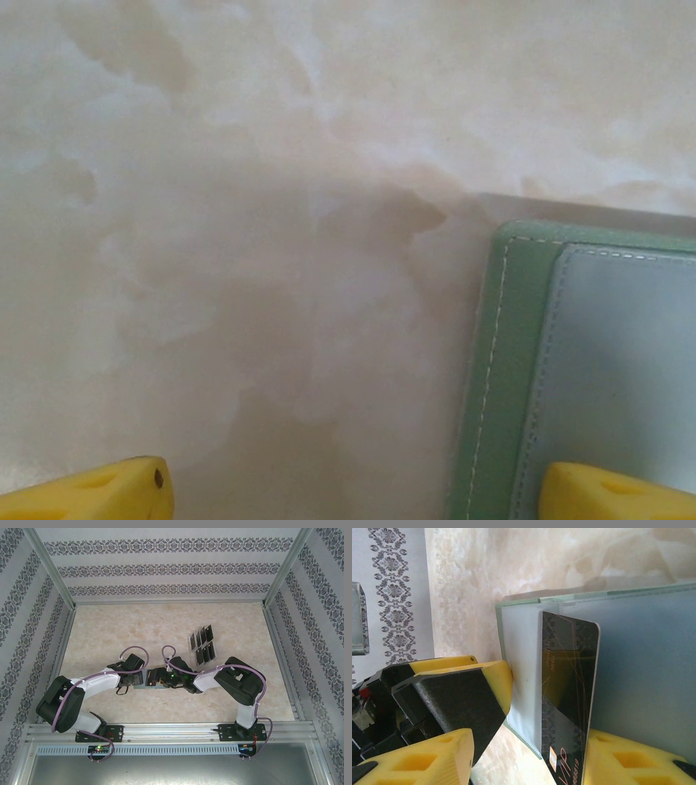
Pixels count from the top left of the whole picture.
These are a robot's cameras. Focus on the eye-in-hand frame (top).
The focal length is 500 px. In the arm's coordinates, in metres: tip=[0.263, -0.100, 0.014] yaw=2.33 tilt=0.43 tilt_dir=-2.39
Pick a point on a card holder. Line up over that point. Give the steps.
Card holder: pixel (501, 414)
Going straight down, the gripper lands at: (355, 473)
Error right in the picture ~ 0.028 m
Error up in the picture ~ 0.013 m
Picture right, in the arm's axes = (cos(yaw), sin(yaw)) = (cos(2.33), sin(2.33)) = (-0.688, 0.725)
Picture up, in the arm's axes = (-sin(yaw), cos(yaw)) = (-0.725, -0.688)
Move = error right * picture right + error up * picture up = 0.028 * (-0.688, 0.725) + 0.013 * (-0.725, -0.688) = (-0.029, 0.011) m
Goal = tip + move = (0.263, -0.100) + (-0.029, 0.011) = (0.234, -0.089) m
Distance to move = sqrt((-0.029)**2 + 0.011**2) = 0.031 m
Already lined up (within 0.02 m)? 0.031 >= 0.02, so no
